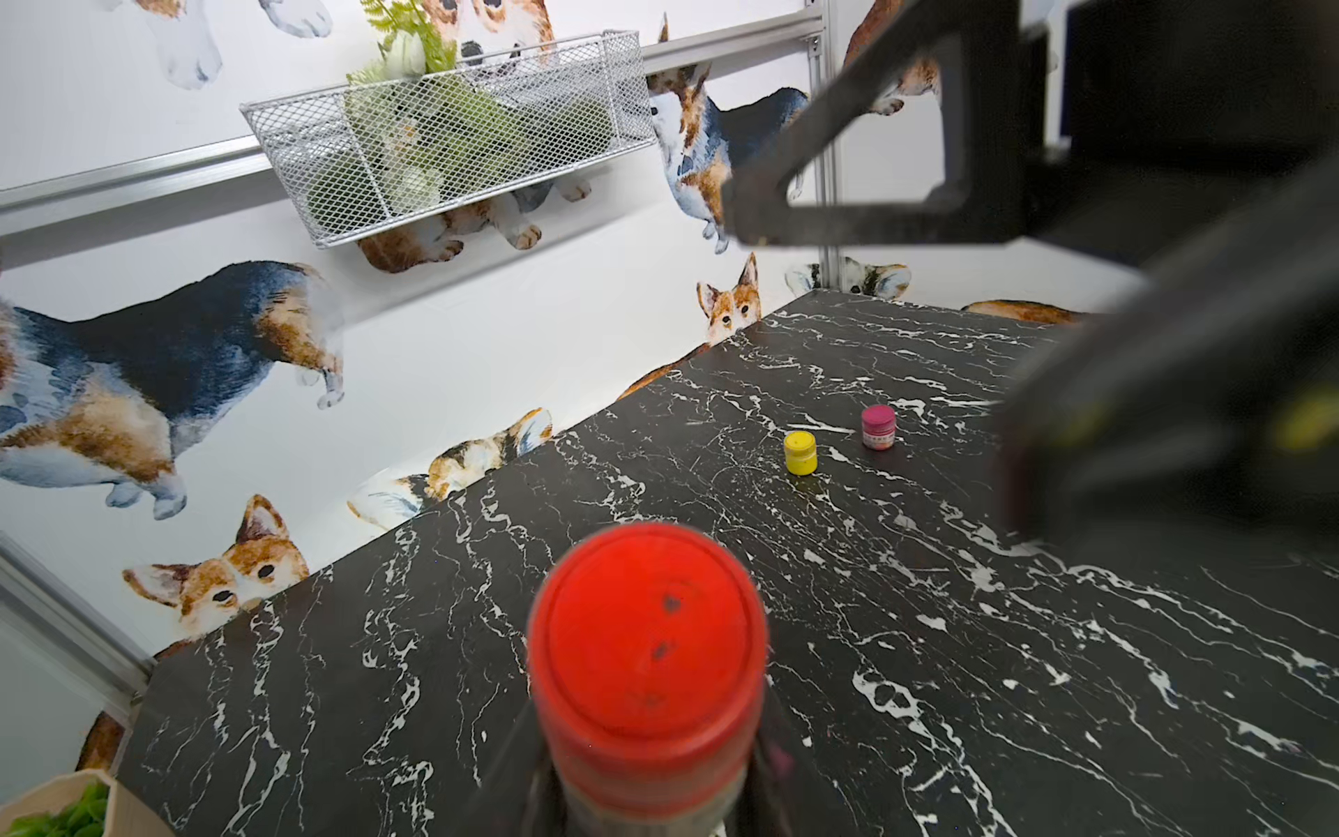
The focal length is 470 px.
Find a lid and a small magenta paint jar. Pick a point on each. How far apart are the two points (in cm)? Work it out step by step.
Lid: pixel (648, 623), depth ≈ 6.0 cm
Small magenta paint jar: pixel (876, 420), depth ≈ 50.6 cm
Difference in the image plane ≈ 24.0 cm
Depth difference = 50.6 − 6.0 = 44.6 cm
Distance = √(difference in the image plane² + depth difference²) = √(24.0² + 44.6²) = 50.6 cm
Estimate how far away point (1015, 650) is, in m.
0.322
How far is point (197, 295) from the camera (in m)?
0.479
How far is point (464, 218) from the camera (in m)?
0.605
